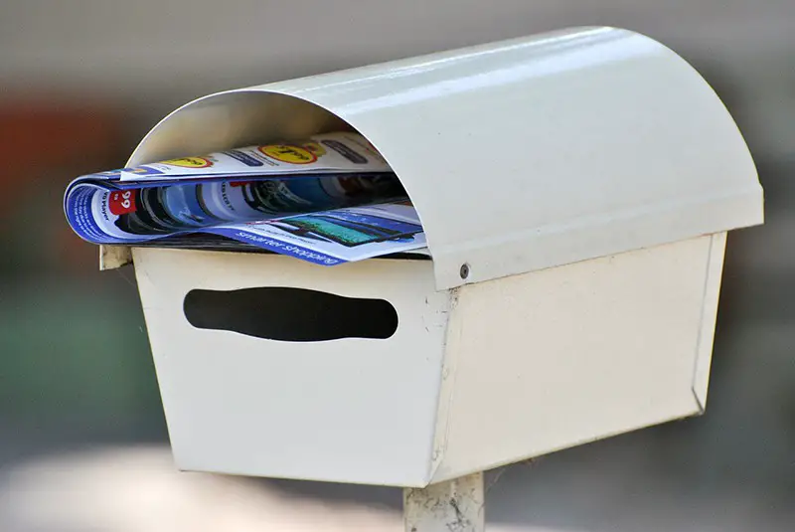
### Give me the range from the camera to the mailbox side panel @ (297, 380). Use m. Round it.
It's roughly 1.2m from the lens.

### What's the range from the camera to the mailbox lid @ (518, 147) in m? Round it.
Maybe 1.2m.

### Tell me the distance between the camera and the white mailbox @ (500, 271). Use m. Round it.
Maybe 1.2m.

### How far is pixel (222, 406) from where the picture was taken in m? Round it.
1.2m or so.

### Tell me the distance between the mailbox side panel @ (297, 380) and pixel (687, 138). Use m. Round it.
Looks like 0.3m.

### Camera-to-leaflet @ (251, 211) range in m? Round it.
Around 1.3m.

